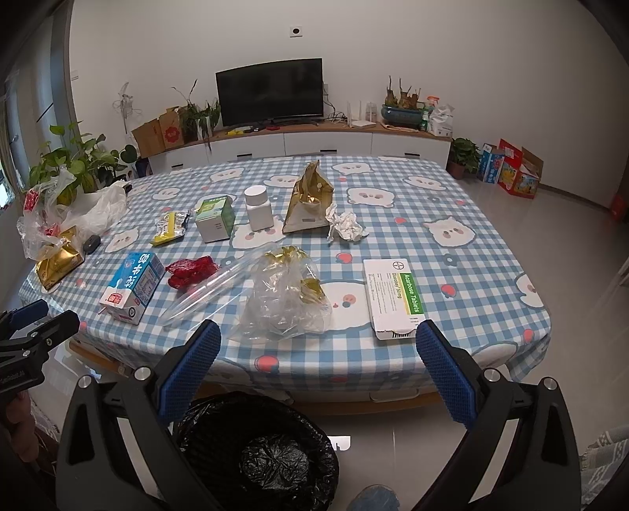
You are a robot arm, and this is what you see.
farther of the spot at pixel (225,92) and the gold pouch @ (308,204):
spot at pixel (225,92)
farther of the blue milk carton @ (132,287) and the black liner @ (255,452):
black liner
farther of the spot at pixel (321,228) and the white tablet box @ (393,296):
spot at pixel (321,228)
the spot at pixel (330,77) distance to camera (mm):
1327
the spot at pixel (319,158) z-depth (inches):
26.2
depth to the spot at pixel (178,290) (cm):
31.2
